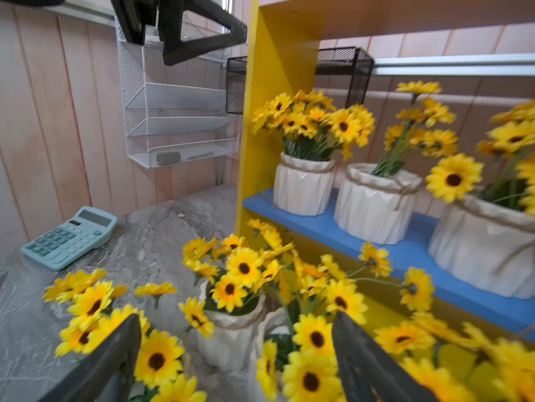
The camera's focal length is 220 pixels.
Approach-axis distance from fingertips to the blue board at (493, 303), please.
9.1 centimeters along the approach axis.

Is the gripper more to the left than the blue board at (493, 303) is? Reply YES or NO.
YES.

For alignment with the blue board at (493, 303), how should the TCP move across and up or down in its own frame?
You'd move 24.5 centimeters to the right and 9.3 centimeters down.

